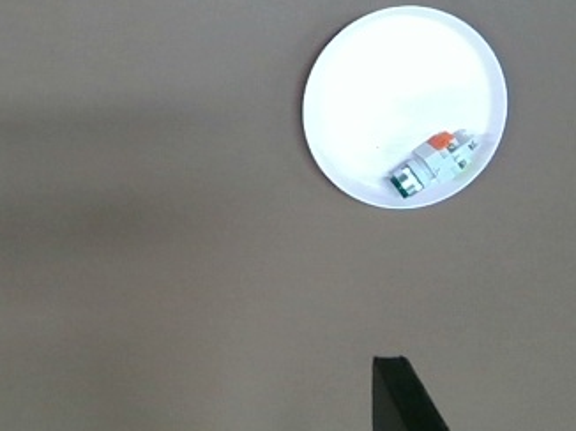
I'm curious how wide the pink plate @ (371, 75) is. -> ~187 millimetres.
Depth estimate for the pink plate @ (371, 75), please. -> ~621 millimetres.
